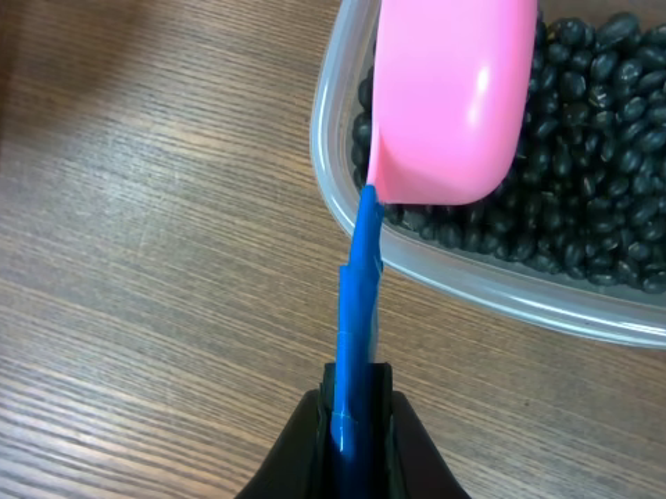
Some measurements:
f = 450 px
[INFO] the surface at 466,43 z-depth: 10.7 cm
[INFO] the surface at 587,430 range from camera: 19.4 cm
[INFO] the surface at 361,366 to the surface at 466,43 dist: 8.1 cm
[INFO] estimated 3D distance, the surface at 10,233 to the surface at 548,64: 25.1 cm
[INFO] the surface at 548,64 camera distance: 16.3 cm
